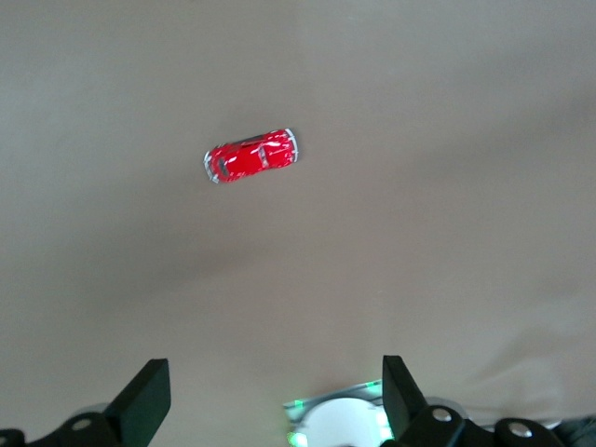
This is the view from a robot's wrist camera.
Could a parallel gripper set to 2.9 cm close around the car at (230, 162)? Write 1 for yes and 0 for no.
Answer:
0
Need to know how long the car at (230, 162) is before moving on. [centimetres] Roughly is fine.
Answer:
12 cm
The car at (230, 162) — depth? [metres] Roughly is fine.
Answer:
0.44 m
